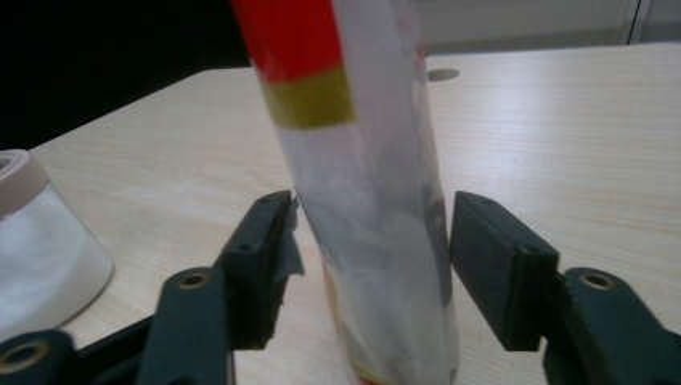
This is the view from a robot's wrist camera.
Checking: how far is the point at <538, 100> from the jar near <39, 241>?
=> Around 0.403 metres, point to point.
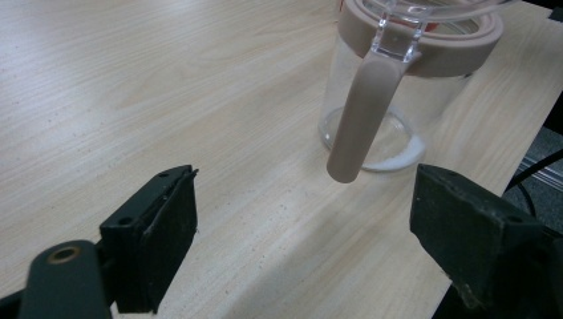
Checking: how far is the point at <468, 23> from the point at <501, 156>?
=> Around 0.115 metres, point to point.
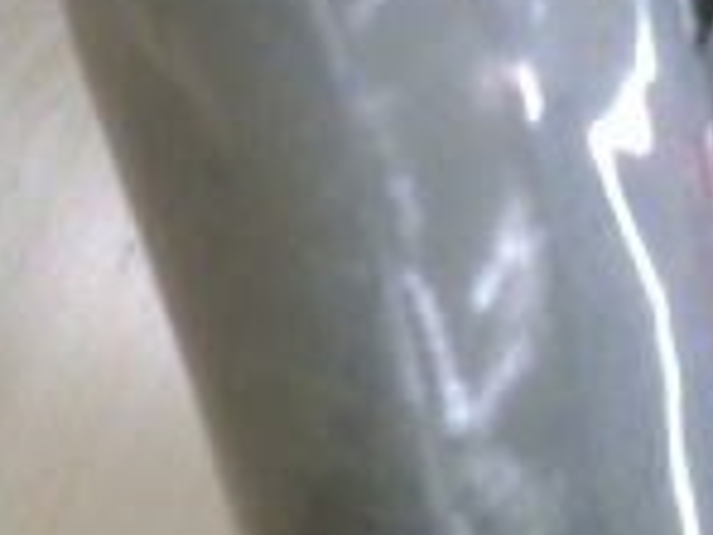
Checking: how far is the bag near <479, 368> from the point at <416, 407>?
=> Around 0.004 metres, point to point.
